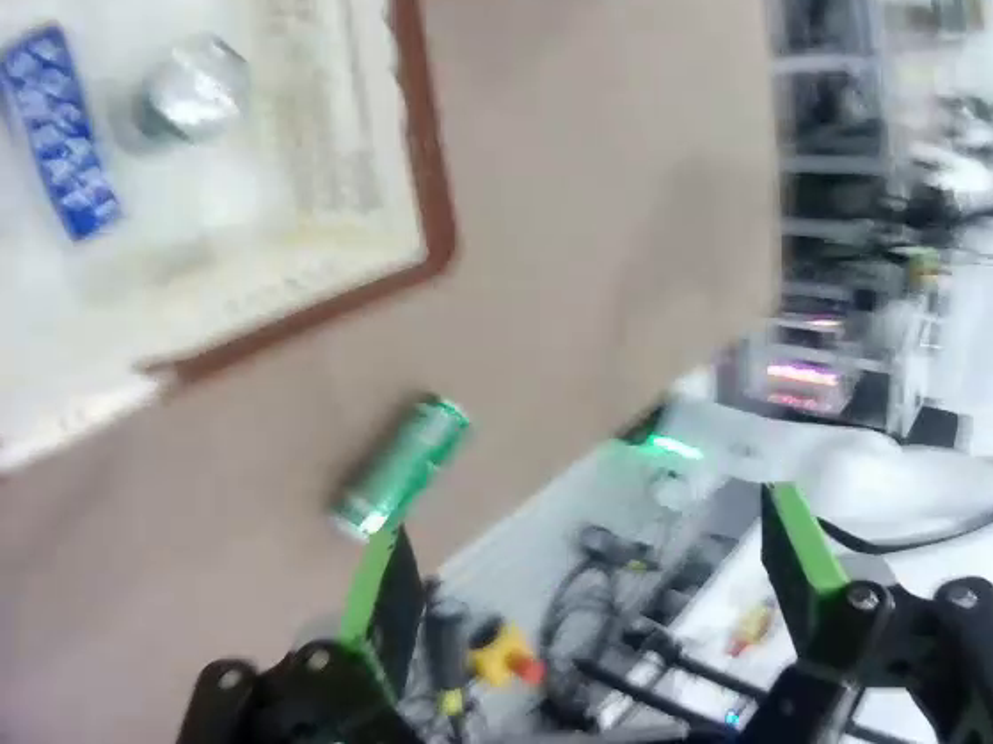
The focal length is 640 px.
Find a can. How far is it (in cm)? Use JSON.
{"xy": [377, 499], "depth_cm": 51.2}
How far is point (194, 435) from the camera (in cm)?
41.2
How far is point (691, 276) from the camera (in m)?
0.98
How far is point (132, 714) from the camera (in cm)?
36.4
